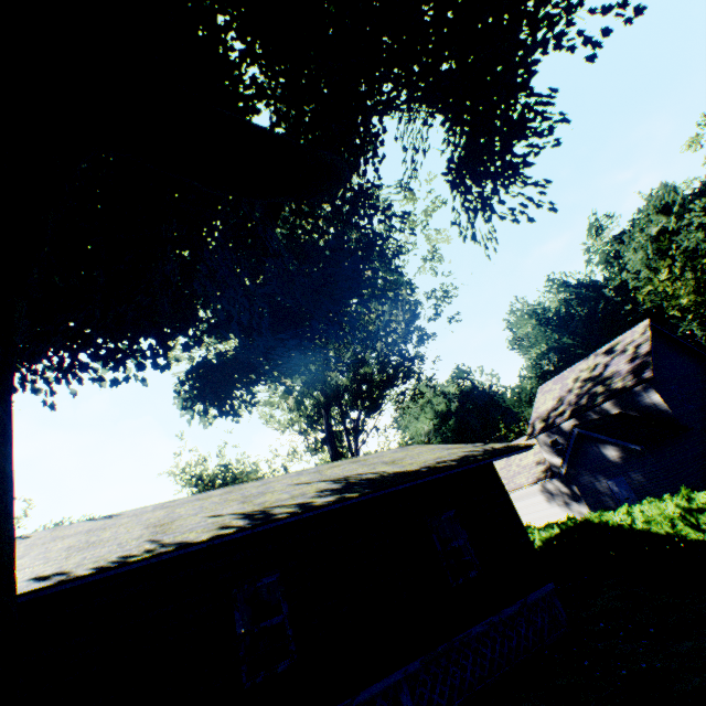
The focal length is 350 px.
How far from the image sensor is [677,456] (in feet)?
65.9

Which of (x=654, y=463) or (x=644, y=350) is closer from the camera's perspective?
(x=654, y=463)

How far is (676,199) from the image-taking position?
2004 inches

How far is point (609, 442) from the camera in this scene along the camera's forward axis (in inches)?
827

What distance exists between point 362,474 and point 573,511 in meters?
26.8

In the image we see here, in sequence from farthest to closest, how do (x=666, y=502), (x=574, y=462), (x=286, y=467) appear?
1. (x=286, y=467)
2. (x=574, y=462)
3. (x=666, y=502)

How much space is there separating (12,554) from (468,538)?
9725 millimetres

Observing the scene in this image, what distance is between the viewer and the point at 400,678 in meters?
7.38

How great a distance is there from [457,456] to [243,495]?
256 inches

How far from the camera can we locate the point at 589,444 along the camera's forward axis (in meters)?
22.0

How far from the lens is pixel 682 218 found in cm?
5072

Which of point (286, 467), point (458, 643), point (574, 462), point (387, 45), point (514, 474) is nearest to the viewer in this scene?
point (458, 643)

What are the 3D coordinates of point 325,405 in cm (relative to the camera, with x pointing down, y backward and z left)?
(355, -2392, 183)

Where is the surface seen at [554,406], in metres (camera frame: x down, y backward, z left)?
(4.68, -30.88, -17.61)

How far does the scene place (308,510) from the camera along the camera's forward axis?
732cm

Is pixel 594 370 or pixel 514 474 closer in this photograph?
pixel 594 370

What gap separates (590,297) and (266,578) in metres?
70.9

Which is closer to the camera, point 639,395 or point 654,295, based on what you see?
point 639,395

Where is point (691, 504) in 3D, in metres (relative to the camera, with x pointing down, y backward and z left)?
(4.48, -10.42, -9.98)

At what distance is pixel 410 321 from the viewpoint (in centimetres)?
2588

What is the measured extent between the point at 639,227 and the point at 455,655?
2737 inches

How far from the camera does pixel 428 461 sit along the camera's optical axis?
10.6 metres

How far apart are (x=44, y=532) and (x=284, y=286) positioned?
1007 centimetres
